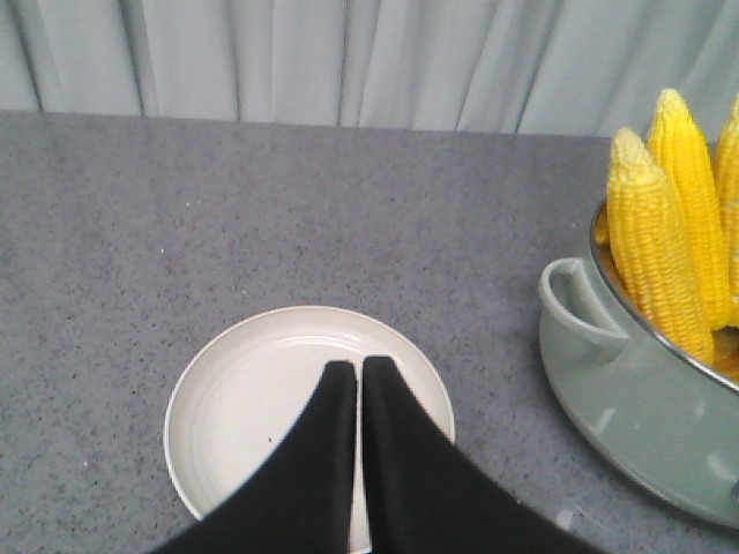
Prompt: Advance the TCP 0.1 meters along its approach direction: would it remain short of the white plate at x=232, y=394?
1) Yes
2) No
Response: 1)

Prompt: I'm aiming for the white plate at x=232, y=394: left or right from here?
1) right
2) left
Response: 2)

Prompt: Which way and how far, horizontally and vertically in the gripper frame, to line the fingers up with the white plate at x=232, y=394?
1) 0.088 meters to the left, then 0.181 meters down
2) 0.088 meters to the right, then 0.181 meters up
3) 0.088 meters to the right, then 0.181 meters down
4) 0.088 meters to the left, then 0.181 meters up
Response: 1)

